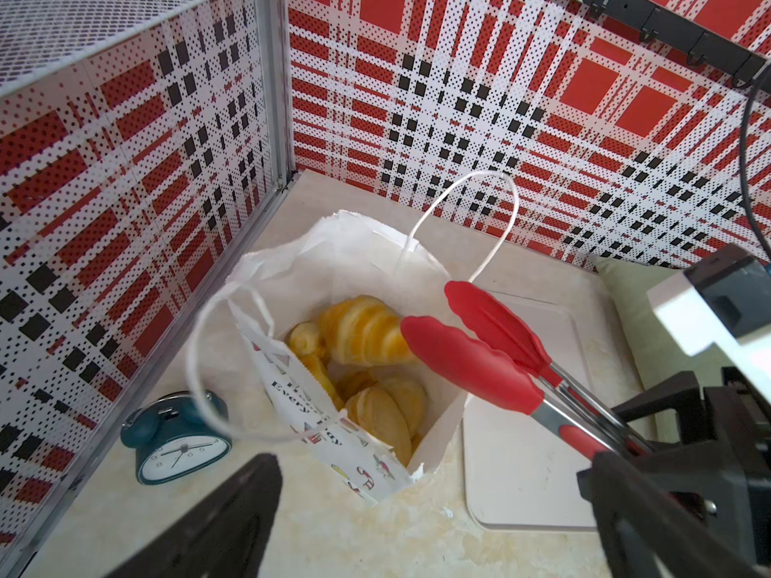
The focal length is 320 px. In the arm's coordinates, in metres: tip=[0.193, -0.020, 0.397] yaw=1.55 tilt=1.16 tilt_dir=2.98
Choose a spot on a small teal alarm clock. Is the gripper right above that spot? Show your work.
Small teal alarm clock: at (176, 446)
Going straight down, the gripper lands at: (336, 537)
Gap right in the picture: about -0.180 m
Gap up in the picture: about 0.067 m
Picture right, in the arm's axes = (cos(yaw), sin(yaw)) = (cos(1.55), sin(1.55)) = (0.021, 1.000)
Picture up, in the arm's axes = (-sin(yaw), cos(yaw)) = (-1.000, 0.021)
Move = gap right * picture right + gap up * picture up = -0.180 * (0.021, 1.000) + 0.067 * (-1.000, 0.021) = (-0.071, -0.179) m
Target = tip + move = (0.193, -0.020) + (-0.071, -0.179) = (0.122, -0.199) m
Distance to move = sqrt((-0.071)^2 + (-0.179)^2) = 0.193 m
Lined up (within 0.02 m)? 0.193 >= 0.02, so no
